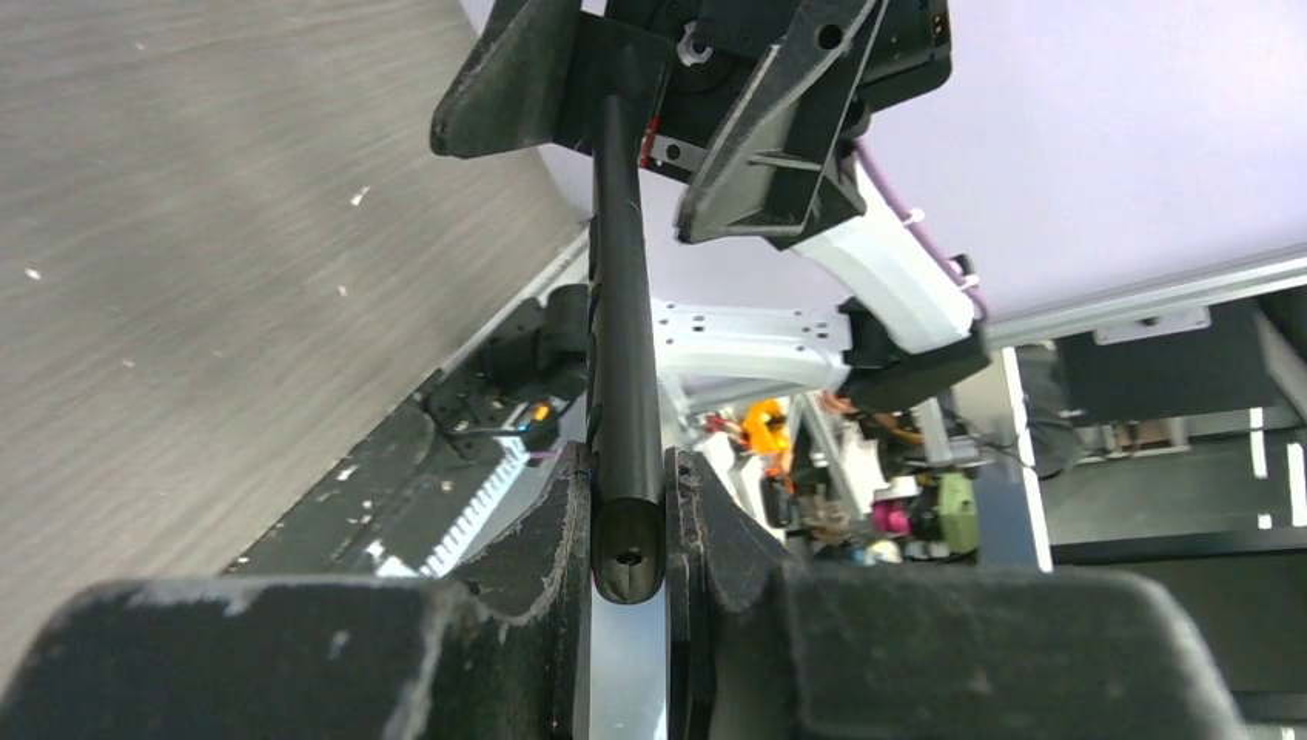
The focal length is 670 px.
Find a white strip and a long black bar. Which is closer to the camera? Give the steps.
White strip: at (1255, 440), depth ~ 432.4 cm
Long black bar: at (623, 430), depth ~ 11.7 cm
Depths: 11.7 < 432.4
Answer: long black bar
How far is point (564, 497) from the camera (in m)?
0.104
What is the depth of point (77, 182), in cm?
38.2
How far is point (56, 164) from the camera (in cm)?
37.5
